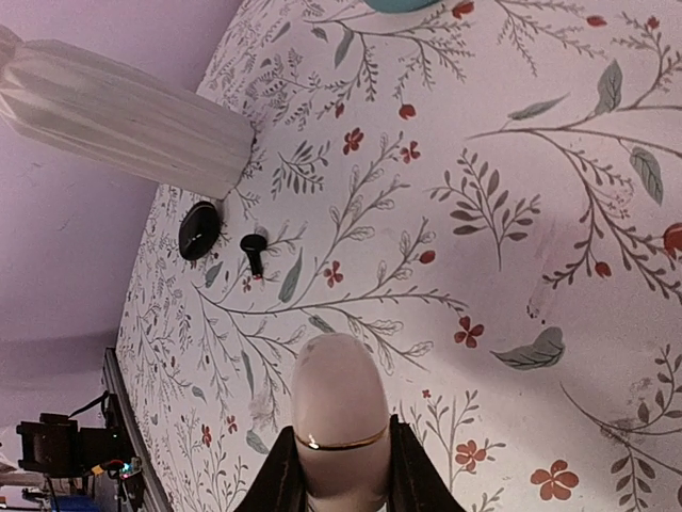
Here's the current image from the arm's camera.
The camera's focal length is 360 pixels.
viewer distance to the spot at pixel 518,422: 11.2 cm
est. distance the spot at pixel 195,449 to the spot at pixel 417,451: 26.9 cm
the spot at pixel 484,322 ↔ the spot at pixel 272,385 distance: 13.7 cm
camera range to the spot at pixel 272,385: 21.2 cm
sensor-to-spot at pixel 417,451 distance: 7.5 cm
